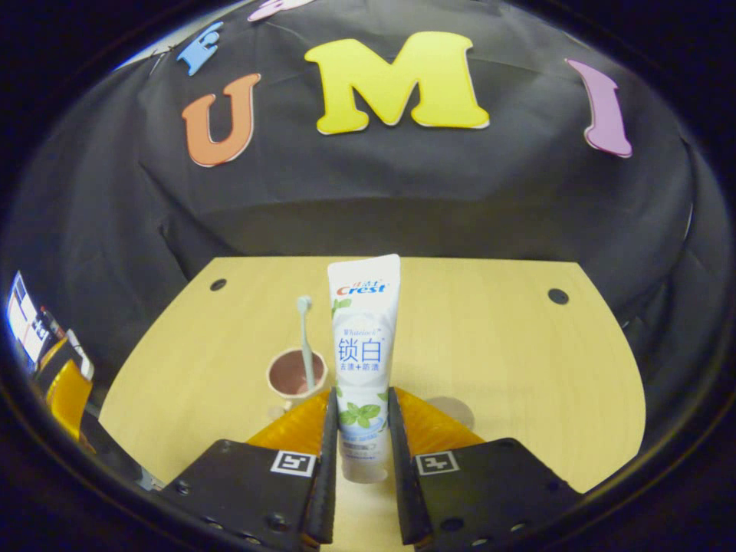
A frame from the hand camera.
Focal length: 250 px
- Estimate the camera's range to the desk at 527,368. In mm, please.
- 296 mm
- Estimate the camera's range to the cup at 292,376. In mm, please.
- 277 mm
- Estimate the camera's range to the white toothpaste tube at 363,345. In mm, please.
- 113 mm
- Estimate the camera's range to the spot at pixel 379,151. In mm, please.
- 461 mm
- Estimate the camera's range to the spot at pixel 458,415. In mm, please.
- 259 mm
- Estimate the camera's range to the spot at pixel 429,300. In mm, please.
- 455 mm
